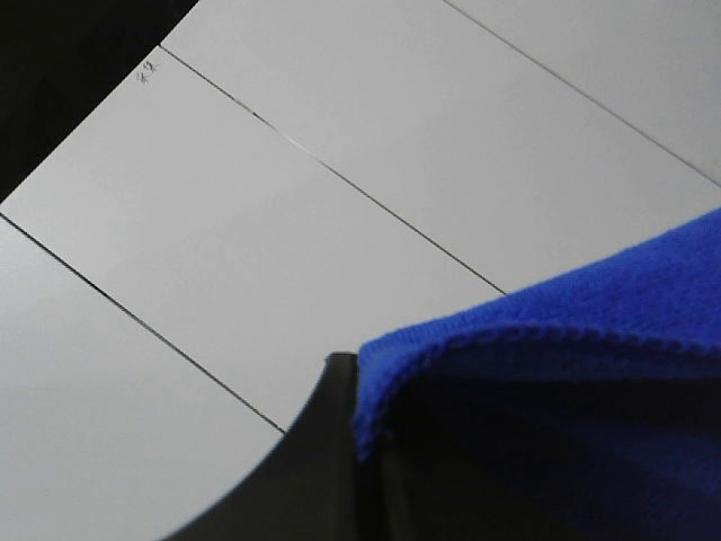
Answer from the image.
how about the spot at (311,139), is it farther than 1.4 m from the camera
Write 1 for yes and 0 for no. 0
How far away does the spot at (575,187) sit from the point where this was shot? 0.957 m
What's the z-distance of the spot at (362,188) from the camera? 0.935 m
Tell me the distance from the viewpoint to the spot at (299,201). 0.920 m
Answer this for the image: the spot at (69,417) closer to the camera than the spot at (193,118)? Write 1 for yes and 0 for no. 1
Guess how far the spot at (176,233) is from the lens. 0.892 m
